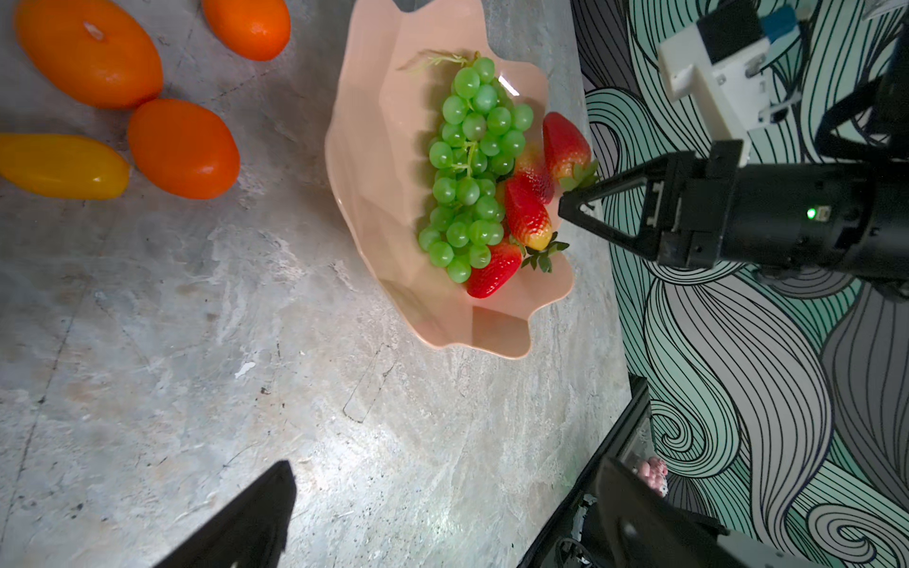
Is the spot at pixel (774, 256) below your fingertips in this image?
no
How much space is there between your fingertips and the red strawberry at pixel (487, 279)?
17.7 cm
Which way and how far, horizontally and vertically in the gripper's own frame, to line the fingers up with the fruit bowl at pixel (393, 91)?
3.9 cm left, 10.4 cm up
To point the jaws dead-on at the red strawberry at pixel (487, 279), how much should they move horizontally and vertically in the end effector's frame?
3.3 cm right, 2.1 cm down
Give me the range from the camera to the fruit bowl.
22.7 cm
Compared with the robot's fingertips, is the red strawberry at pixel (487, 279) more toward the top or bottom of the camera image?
top
